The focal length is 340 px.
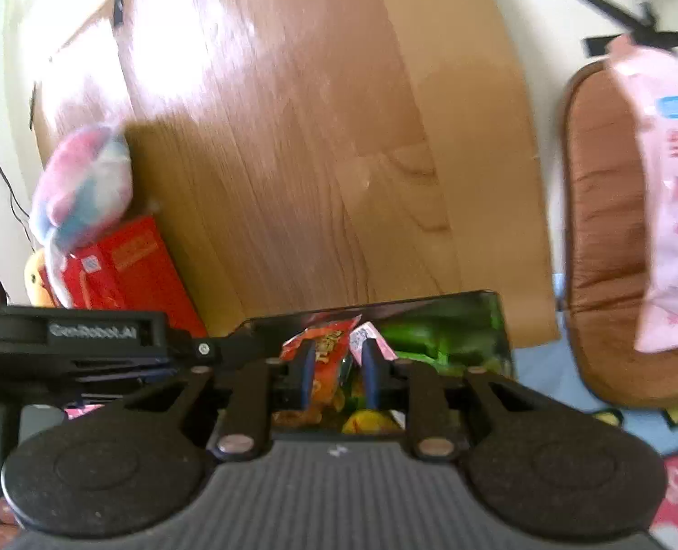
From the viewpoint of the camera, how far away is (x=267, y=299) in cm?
39.2

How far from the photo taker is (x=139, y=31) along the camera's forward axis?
28.1cm

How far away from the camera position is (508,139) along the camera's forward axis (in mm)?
230

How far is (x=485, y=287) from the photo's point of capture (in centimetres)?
30.9

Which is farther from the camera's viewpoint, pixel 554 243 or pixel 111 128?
pixel 111 128

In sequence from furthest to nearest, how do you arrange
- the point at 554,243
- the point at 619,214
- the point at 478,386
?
the point at 554,243
the point at 619,214
the point at 478,386

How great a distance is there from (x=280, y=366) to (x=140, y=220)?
341 mm

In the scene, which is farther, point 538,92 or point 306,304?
point 306,304

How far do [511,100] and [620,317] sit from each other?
0.212 m

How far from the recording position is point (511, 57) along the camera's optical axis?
193mm

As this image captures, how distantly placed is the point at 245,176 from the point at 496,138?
0.784 feet

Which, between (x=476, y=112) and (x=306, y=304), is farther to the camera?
(x=306, y=304)

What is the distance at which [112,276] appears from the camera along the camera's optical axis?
30.1cm

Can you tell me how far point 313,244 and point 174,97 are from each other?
232 millimetres

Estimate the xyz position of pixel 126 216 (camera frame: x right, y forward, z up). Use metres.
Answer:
(-0.267, 0.362, 0.072)

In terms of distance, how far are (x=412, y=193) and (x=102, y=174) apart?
1.056 ft

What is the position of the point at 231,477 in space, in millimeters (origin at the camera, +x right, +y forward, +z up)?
(-18, 47, -34)

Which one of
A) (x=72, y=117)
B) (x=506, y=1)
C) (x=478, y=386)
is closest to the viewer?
(x=478, y=386)

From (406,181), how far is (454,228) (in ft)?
0.198

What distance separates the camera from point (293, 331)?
26.3cm

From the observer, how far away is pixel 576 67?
190 mm

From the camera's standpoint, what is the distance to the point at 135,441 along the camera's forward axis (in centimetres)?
5.1

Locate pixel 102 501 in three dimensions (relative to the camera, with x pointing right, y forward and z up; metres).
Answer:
(-0.037, 0.034, -0.036)
